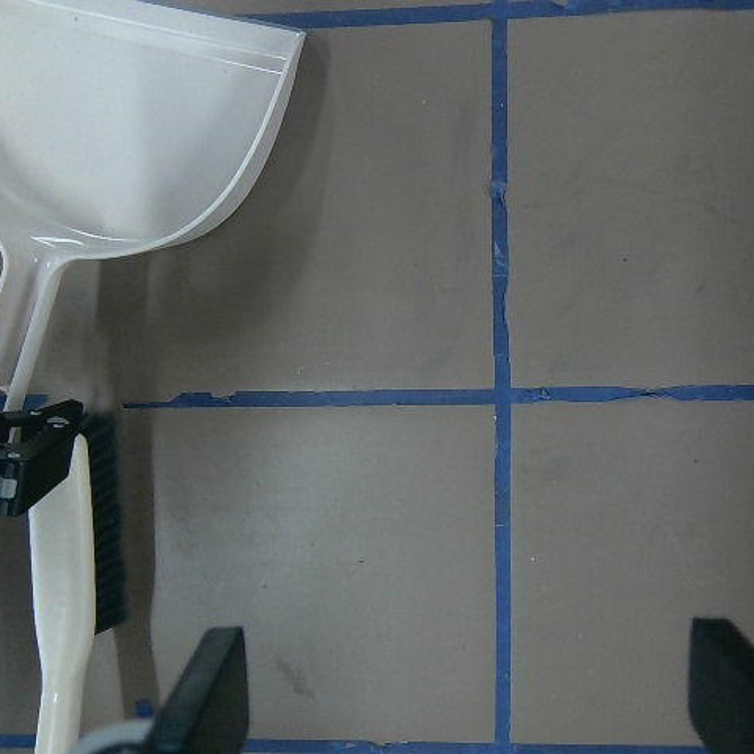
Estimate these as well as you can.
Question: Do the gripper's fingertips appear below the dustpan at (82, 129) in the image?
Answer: yes

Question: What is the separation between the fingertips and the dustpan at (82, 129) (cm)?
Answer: 43.5 centimetres

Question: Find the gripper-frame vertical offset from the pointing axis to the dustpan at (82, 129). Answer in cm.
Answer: up by 18.1 centimetres

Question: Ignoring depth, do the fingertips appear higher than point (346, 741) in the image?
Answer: yes

